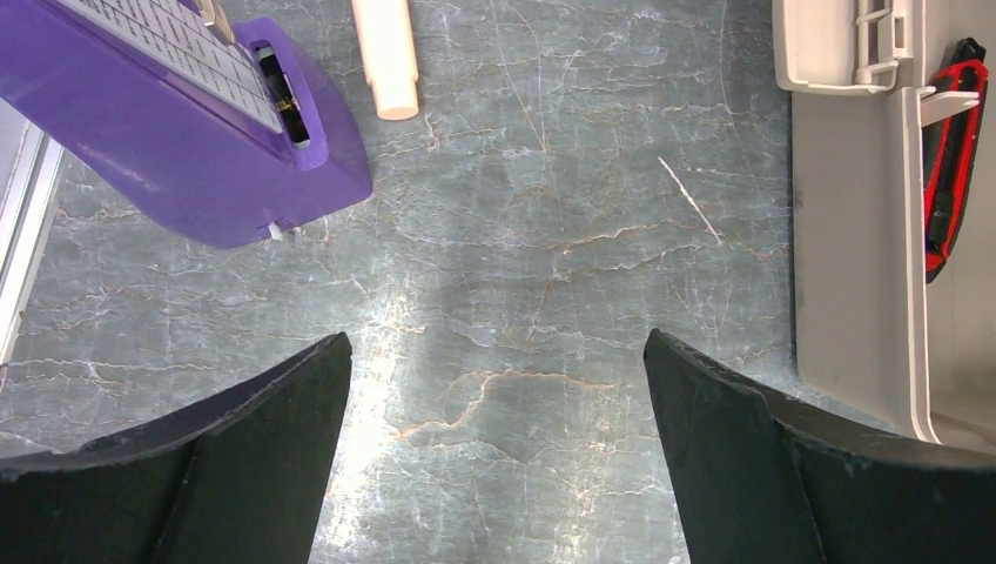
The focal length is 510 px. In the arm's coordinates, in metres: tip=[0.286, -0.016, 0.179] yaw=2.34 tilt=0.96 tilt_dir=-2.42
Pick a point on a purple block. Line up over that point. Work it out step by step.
Purple block: at (200, 128)
Where the gripper would land: (484, 335)
Error right in the picture ≈ -0.109 m
Error up in the picture ≈ 0.079 m
Picture right, in the arm's axes = (cos(yaw), sin(yaw)) = (cos(2.34), sin(2.34)) = (-0.696, 0.718)
Picture up, in the arm's axes = (-sin(yaw), cos(yaw)) = (-0.718, -0.696)
Move = error right × picture right + error up × picture up = -0.109 × (-0.696, 0.718) + 0.079 × (-0.718, -0.696) = (0.019, -0.133) m
Target = tip + move = (0.286, -0.016) + (0.019, -0.133) = (0.305, -0.149) m
Distance to move = √(0.019² + (-0.133)²) = 0.134 m
Lined up already (within 0.02 m)? 0.134 ≥ 0.02, so no
